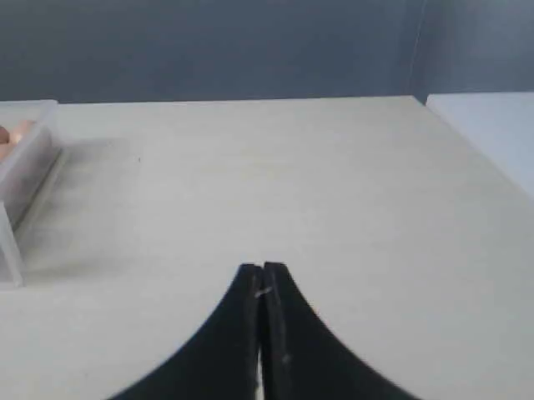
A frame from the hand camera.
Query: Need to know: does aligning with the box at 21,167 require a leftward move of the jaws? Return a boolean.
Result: true
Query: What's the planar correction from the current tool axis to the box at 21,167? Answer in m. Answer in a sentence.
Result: To line the gripper up with the box at 21,167 in its own frame, it should move 0.241 m left and 0.059 m down.
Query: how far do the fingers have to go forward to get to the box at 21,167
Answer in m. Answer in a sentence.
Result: The remaining forward travel before the fingers are even with the box at 21,167 is 0.295 m.
